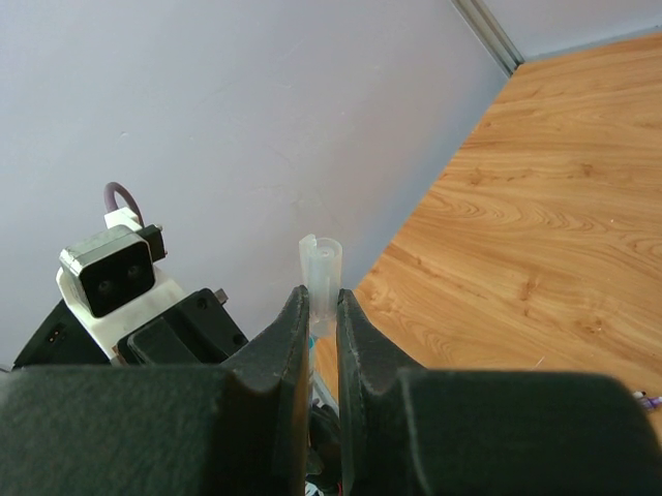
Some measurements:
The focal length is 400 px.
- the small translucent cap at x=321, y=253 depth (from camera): 5.1 inches.
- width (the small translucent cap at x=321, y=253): 0.5 inches.
